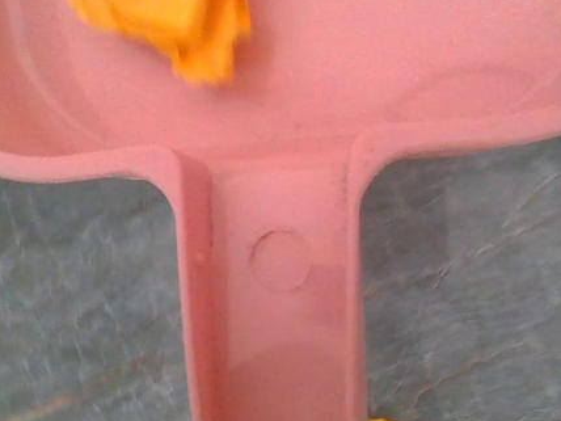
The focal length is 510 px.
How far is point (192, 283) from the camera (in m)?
0.07
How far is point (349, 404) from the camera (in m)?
0.07
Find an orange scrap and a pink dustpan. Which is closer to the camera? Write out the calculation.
Orange scrap: pixel (168, 9), depth ≈ 9.8 cm
Pink dustpan: pixel (281, 266), depth ≈ 7.2 cm
Compare the depths: 7.2 < 9.8
Closer: pink dustpan
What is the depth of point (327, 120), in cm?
10.2
